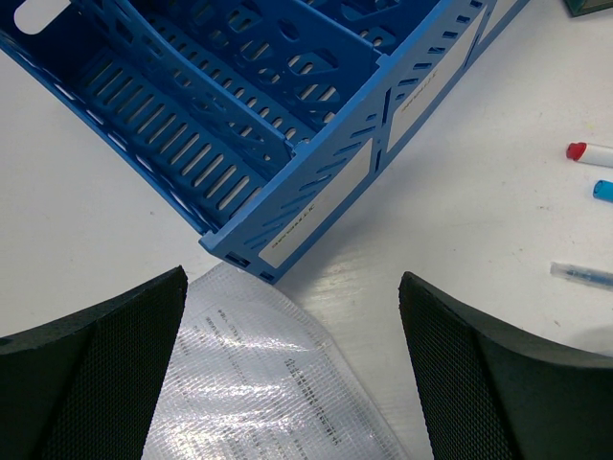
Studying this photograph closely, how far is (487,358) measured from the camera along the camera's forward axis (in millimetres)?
75

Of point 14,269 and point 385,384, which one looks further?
point 14,269

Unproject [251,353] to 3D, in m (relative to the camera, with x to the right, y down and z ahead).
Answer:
(-0.036, 0.080, 0.249)

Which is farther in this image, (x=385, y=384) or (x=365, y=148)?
(x=385, y=384)

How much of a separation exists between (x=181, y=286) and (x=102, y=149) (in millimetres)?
219

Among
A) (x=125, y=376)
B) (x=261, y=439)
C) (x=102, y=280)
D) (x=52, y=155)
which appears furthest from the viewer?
(x=52, y=155)

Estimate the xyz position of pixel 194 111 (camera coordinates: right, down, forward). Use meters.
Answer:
(-0.080, -0.087, 0.269)

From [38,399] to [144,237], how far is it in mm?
228

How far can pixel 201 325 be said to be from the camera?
0.258 meters

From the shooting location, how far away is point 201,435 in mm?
242

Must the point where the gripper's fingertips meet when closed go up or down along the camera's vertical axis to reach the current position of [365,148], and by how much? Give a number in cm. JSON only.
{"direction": "up", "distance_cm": 6.3}

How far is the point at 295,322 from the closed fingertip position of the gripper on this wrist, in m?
0.101

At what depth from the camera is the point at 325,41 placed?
6.92 inches

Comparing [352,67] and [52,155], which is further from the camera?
[52,155]

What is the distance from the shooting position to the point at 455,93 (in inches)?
11.11

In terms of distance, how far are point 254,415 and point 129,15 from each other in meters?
0.234

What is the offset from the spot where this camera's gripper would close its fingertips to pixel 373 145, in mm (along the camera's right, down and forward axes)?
(44, -66, 60)

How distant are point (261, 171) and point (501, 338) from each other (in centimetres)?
21.2

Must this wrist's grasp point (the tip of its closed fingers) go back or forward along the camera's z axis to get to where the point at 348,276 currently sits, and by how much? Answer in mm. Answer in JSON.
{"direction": "forward", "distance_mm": 111}

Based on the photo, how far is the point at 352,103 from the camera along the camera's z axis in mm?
152

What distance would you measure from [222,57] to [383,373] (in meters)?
0.265

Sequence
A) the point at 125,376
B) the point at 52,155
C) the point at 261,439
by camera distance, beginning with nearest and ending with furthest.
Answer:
the point at 125,376 < the point at 261,439 < the point at 52,155

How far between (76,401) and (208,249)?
0.073 m

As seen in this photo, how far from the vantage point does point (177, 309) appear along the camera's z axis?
0.141m

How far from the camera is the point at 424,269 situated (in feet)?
0.837

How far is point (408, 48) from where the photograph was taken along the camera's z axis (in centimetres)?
15.5

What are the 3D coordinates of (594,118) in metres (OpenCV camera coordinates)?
(0.207, -0.082, 0.266)
